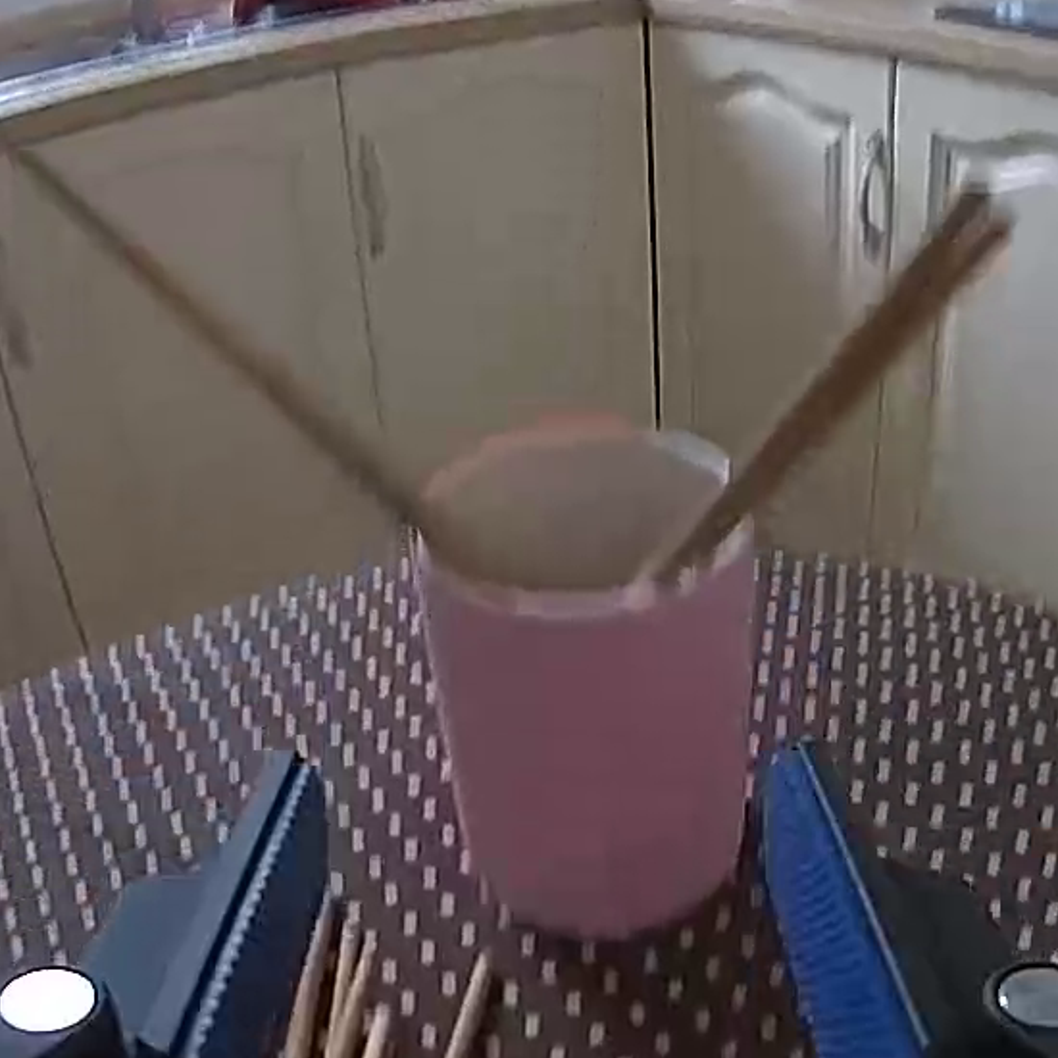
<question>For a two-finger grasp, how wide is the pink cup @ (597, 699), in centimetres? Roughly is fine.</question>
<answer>7 centimetres</answer>
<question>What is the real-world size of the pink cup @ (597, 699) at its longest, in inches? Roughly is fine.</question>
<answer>Around 5 inches long.</answer>
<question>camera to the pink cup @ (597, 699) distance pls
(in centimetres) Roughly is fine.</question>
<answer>Somewhere near 26 centimetres.</answer>
